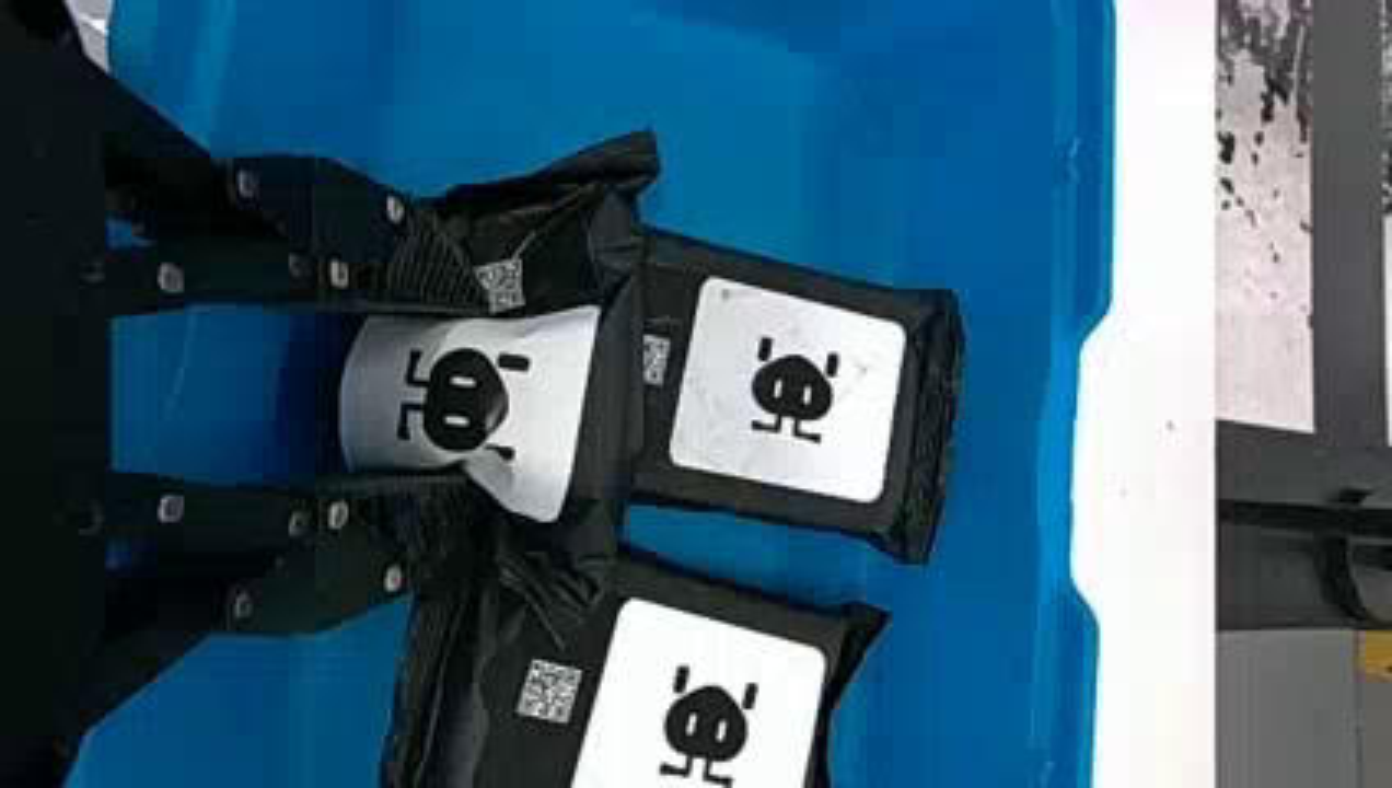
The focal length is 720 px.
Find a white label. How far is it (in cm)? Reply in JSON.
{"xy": [796, 362], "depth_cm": 21.6}
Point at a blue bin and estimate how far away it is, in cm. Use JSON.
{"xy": [888, 126], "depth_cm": 26.0}
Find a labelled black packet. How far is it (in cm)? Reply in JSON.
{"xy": [684, 694], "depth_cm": 20.7}
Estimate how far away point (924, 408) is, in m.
0.226
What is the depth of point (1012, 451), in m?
0.209
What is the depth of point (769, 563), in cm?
23.2
